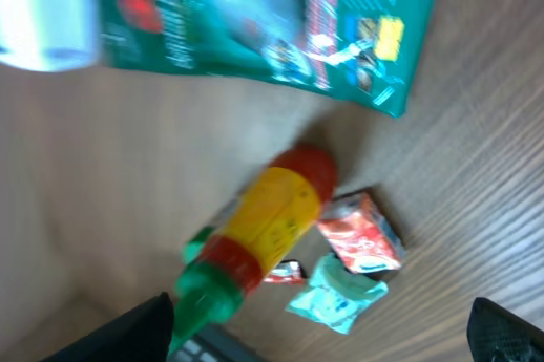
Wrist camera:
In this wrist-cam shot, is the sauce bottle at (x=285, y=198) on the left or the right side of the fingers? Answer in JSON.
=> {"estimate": "left"}
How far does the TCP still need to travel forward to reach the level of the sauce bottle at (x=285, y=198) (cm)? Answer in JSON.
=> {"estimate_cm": 14.1}
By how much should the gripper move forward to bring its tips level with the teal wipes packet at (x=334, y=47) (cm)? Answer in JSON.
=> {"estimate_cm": 15.8}
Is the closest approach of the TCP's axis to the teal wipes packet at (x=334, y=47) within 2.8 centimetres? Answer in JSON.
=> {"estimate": false}
